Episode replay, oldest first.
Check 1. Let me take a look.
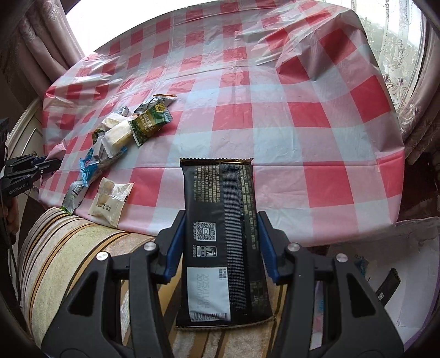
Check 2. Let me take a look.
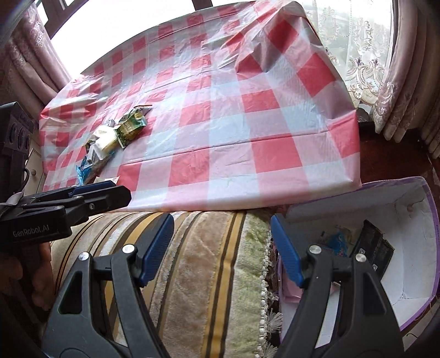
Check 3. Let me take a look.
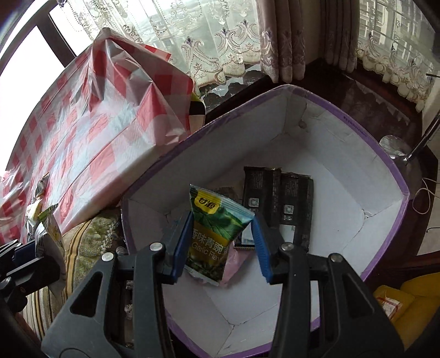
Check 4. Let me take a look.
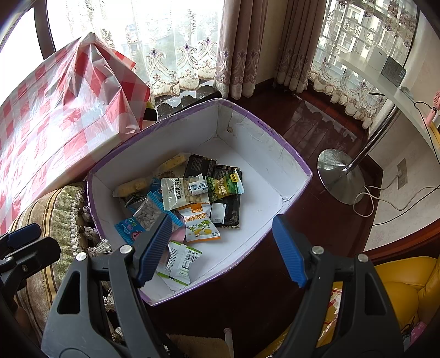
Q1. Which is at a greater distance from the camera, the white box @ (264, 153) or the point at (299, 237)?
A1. the white box @ (264, 153)

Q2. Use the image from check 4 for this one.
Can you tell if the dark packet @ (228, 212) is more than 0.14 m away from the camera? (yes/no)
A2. yes

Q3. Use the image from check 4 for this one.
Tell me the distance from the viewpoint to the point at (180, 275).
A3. around 0.237 m

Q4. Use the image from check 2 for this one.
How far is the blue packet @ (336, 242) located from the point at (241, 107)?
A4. around 0.273 m

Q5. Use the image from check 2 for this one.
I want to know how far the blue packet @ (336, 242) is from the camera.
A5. around 0.213 m

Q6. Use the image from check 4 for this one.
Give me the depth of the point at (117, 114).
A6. around 0.241 m

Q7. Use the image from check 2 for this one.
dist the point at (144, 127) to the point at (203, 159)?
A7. around 0.165 m

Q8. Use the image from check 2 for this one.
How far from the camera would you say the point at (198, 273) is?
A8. around 0.110 m

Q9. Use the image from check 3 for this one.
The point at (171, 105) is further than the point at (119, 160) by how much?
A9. around 0.218 m

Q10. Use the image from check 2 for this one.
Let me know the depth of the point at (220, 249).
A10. around 0.131 m

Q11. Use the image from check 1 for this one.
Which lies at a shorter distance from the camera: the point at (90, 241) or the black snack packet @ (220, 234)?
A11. the black snack packet @ (220, 234)

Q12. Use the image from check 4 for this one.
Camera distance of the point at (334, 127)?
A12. around 1.326 m

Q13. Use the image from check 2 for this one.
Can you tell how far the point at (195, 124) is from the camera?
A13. around 0.263 m

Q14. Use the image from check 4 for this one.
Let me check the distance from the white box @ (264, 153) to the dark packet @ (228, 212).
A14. around 0.134 m

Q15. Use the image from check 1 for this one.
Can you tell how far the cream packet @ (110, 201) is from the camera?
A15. around 0.179 m

